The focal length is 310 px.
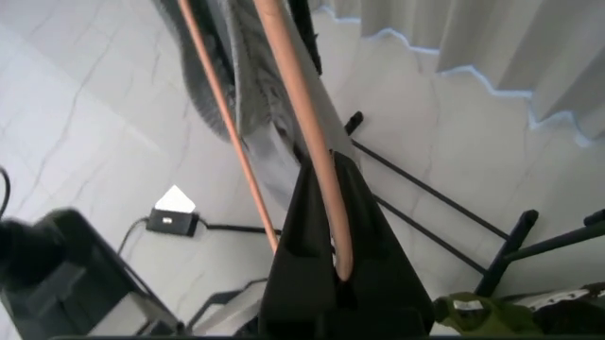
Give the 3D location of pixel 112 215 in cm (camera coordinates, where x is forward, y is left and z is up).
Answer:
(130.8, 81.2, -20.2)

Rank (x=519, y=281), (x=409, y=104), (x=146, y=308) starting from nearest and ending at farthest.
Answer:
(x=146, y=308), (x=519, y=281), (x=409, y=104)

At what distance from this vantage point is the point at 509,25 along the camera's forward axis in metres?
1.006

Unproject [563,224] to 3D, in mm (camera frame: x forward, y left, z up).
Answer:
(989, -868, -182)

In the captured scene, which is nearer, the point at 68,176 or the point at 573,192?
the point at 573,192

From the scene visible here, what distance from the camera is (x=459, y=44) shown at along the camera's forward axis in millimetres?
1176

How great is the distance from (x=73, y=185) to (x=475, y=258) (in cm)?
170.8

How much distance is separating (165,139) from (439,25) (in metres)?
1.297

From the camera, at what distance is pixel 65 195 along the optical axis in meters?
1.393

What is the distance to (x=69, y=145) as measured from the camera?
151.5 centimetres

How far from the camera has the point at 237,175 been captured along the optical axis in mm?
1316

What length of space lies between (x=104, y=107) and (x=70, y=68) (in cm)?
45.1

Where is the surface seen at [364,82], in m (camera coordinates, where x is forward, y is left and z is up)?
(1.377, -0.288, 0.392)

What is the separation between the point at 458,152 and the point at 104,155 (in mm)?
1572

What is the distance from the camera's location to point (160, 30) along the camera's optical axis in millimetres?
1804

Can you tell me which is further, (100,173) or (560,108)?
(100,173)

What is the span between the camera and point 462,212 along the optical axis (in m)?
1.069

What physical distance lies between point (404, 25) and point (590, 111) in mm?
755

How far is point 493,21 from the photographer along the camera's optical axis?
1.045 meters

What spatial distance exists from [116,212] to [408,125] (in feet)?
4.250

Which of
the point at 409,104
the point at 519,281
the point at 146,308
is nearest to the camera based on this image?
the point at 146,308

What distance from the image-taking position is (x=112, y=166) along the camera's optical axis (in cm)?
141.8

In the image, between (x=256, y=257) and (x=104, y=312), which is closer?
(x=104, y=312)
